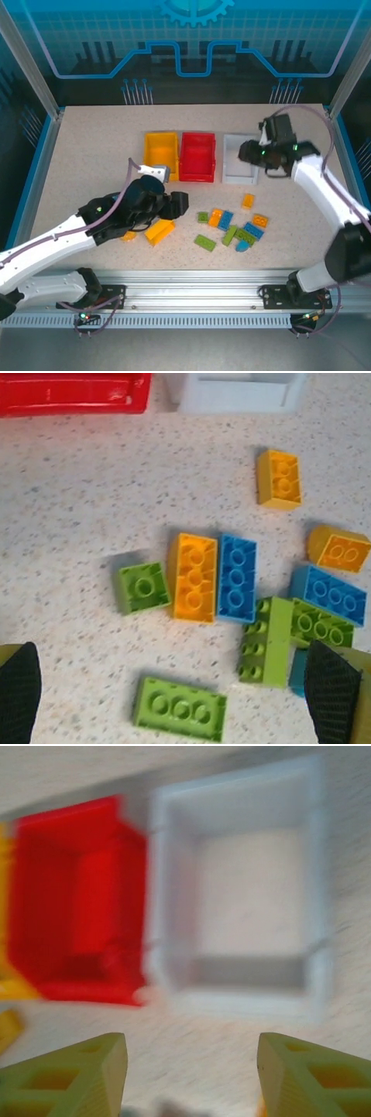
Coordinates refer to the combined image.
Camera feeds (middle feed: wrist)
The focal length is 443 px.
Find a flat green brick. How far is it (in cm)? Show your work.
Pixel: (179, 707)
Opposite edges: (175, 733), (185, 684)
Size in the image = √((185 - 175)² + (733 - 684)²) = 50 px
Real size ≈ 3.2 cm
Depth = focal length · real size / size in the image = 443 · 3.2 / 50 = 28.4 cm
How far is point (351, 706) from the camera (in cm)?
7.1
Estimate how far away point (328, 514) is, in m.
0.425
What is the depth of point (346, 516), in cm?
43.4
